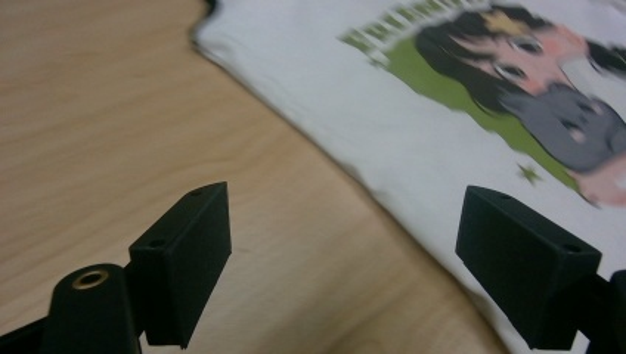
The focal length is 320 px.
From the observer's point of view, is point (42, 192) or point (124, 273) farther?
point (42, 192)

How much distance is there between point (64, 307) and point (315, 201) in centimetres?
12.0

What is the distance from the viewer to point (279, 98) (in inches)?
8.28

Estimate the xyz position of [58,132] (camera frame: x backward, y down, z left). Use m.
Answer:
(-0.196, -0.028, 0.157)

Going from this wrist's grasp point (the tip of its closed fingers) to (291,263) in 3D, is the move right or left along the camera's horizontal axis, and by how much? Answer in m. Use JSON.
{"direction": "left", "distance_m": 0.020}

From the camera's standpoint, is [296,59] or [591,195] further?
[296,59]

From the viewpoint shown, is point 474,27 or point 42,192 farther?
point 474,27

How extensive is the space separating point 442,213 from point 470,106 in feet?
0.282

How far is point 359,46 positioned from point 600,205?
180 mm

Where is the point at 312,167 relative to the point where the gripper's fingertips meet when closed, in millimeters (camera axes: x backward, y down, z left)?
(-66, -12, 10)

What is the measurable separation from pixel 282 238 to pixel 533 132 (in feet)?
0.533

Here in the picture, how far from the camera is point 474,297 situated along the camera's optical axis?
0.442ft

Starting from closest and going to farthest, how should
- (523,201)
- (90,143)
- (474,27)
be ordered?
(523,201) < (90,143) < (474,27)

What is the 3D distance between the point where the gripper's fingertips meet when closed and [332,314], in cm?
5.4

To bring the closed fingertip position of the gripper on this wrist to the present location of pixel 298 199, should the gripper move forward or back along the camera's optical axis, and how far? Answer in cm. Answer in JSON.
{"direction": "forward", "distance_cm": 5.3}

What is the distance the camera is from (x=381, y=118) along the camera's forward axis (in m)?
0.198

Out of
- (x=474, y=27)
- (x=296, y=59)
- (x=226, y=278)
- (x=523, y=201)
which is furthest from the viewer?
(x=474, y=27)

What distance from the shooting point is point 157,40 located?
258 mm

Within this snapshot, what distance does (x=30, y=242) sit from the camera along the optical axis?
0.152 meters

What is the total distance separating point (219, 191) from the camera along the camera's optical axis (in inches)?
3.66

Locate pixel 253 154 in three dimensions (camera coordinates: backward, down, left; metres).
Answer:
(-0.185, -0.013, 0.034)

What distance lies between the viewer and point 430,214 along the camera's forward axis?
159 millimetres

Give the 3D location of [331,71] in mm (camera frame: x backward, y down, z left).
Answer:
(-226, -75, -14)

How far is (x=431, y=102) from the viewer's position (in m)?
0.207

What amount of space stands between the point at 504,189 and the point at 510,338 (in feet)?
0.247

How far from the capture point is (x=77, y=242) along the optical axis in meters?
0.152

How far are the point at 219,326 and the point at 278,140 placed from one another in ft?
0.342
